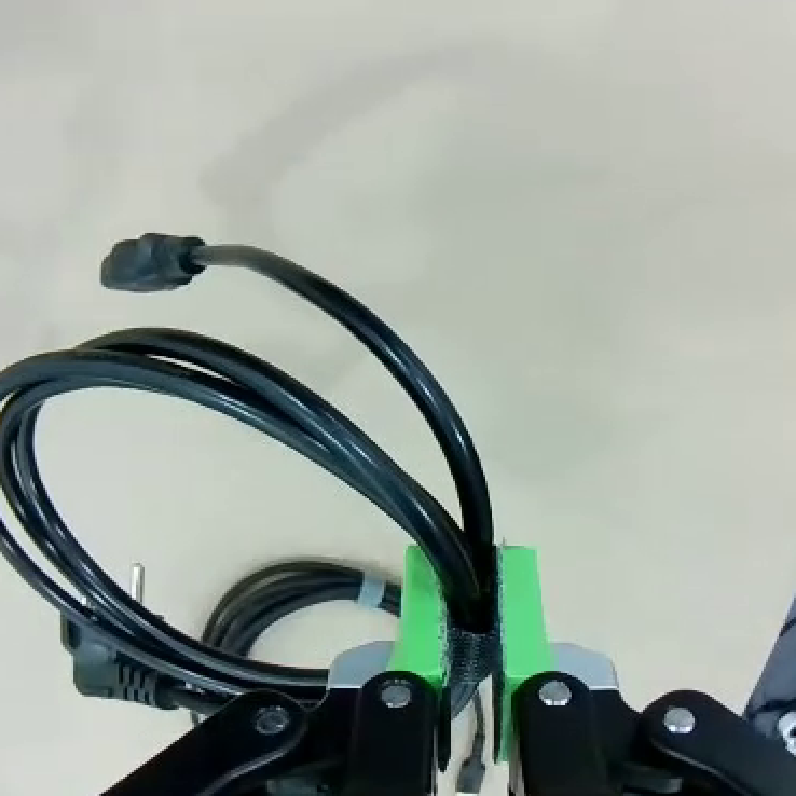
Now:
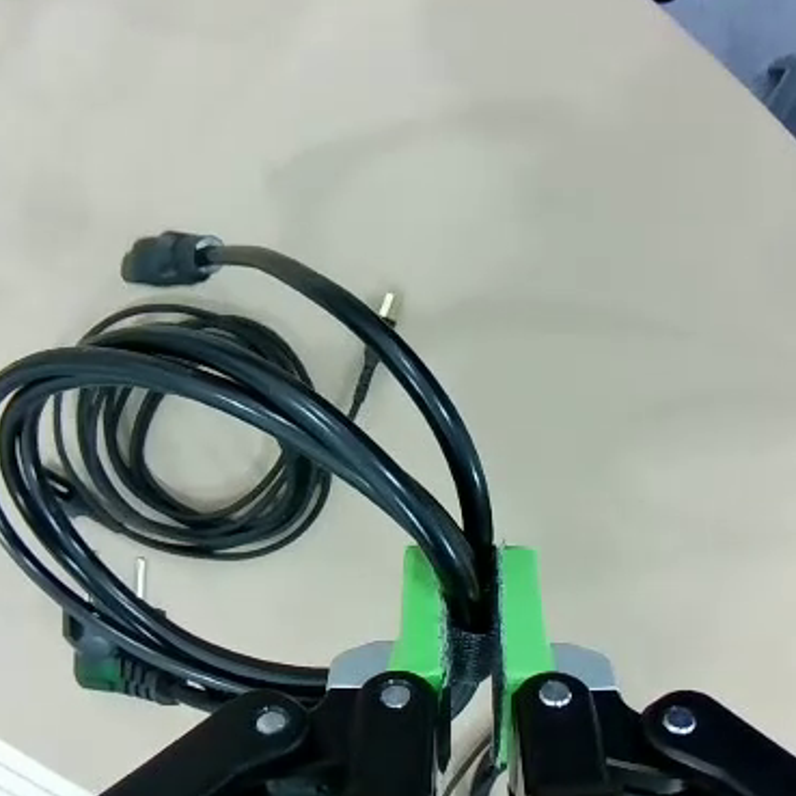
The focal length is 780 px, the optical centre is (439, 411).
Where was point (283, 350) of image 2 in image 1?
out of view
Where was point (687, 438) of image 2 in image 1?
[236, 184]
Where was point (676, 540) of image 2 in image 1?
[296, 315]
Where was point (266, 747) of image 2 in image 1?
on the gripper
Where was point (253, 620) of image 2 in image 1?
out of view
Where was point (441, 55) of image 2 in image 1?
out of view
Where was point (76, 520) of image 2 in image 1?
out of view
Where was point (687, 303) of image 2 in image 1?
[153, 33]
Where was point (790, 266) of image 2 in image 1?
out of view
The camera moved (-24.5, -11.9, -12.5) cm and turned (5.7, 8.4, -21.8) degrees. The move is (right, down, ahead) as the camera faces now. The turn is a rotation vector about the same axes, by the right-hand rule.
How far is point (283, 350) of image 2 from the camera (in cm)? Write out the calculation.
In image 1: out of view, so can't triangulate
Depth by eye ≈ 39.5 cm
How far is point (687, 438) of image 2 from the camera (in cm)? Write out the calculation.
In image 1: (236, 184)
Lens distortion: too large to triangulate
Depth by eye ≈ 44.6 cm
